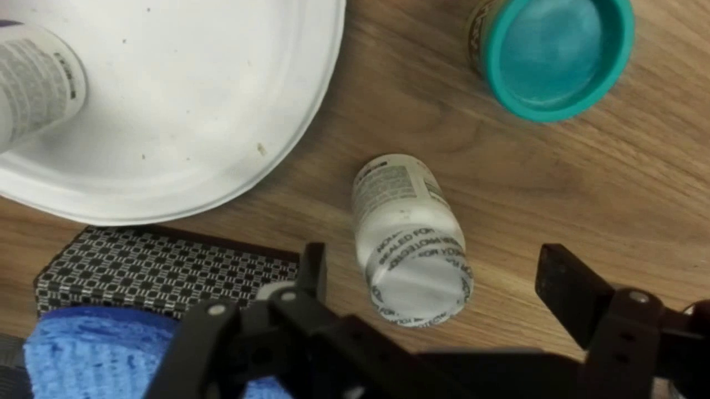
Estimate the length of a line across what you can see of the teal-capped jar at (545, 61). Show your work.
Real size ≈ 5.0 cm
Opposite edges: (481, 61), (627, 61)
Size in pixels = 627 - 481 = 146 px
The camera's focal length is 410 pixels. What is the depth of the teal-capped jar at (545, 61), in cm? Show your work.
Depth = focal length * real size / size in pixels = 410 * 5.0 / 146 = 14.0 cm
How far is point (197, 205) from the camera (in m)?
0.20
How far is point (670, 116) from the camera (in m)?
0.21
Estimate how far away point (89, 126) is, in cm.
19.7
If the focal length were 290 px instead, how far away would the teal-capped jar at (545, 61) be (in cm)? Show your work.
Depth = focal length * real size / size in pixels = 290 * 5.0 / 146 = 9.9 cm
